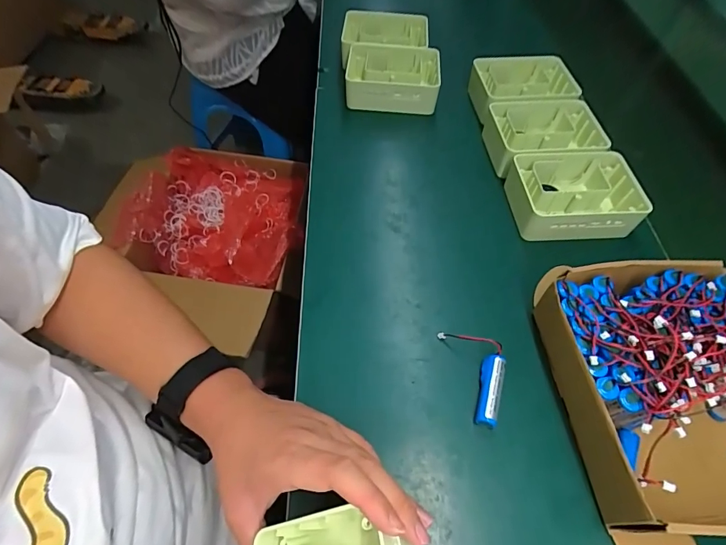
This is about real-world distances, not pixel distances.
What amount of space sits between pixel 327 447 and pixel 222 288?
66.6 cm

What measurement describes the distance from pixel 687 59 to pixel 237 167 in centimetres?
122.7

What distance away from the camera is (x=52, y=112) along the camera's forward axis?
1.67 m

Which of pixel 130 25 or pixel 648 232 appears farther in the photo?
pixel 130 25

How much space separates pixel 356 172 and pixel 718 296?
1.451ft

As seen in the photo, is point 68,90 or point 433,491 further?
point 68,90

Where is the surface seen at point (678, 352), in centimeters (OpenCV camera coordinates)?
(25.1, 6.4, 32.4)

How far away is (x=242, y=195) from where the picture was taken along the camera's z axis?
1062 mm

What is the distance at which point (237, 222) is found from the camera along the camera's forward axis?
0.94 m

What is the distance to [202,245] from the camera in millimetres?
1011

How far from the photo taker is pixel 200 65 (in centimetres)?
100.2

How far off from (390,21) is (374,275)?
47.1 cm

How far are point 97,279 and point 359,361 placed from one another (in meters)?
0.26

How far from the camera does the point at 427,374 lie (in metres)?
0.41

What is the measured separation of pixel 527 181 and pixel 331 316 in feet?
1.00

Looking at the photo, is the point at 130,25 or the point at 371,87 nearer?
the point at 371,87

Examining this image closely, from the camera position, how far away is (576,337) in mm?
356

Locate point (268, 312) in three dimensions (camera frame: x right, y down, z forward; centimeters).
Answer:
(-21.4, 9.1, 91.8)

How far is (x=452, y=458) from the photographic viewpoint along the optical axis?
365 mm

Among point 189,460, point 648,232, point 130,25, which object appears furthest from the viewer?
point 130,25

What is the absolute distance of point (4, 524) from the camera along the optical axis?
0.26 m

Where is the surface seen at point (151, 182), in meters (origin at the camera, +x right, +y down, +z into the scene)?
(-0.507, -0.215, 0.977)

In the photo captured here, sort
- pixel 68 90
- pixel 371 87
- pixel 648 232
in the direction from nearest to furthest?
pixel 648 232 < pixel 371 87 < pixel 68 90
